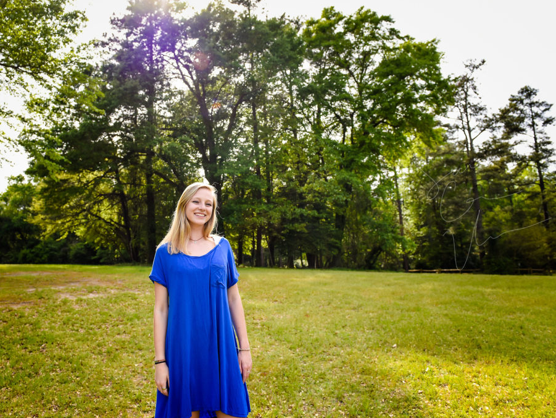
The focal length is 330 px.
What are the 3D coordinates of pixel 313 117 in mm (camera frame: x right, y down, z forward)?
(2996, -7714, 28205)

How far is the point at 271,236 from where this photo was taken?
2802cm

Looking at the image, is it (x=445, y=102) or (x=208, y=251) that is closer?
(x=208, y=251)

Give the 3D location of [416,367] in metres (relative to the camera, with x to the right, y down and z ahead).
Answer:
(2.55, 2.92, 6.22)

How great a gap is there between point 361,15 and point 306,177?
12.9 meters

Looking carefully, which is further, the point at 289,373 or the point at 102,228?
the point at 102,228

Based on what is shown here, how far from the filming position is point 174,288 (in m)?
2.39

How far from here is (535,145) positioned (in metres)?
23.4

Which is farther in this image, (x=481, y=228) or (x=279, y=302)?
(x=481, y=228)

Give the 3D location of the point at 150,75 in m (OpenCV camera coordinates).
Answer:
(-8.55, -8.88, 22.14)

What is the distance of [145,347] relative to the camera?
23.0 ft

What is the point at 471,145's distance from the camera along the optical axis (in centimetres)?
2625

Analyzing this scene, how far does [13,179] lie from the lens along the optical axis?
20.0m

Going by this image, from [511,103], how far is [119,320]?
91.0 ft

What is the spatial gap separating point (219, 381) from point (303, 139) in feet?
80.6

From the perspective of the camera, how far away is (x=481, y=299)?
37.7 ft

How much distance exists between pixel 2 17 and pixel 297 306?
14460mm

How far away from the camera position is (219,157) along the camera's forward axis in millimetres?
22578

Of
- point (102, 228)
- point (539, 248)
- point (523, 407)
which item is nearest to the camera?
point (523, 407)

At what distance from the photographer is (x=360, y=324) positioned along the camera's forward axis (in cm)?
887

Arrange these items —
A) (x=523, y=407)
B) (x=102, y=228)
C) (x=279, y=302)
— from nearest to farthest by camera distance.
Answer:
(x=523, y=407), (x=279, y=302), (x=102, y=228)

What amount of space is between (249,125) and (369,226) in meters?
12.4

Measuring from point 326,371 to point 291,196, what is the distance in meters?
21.3
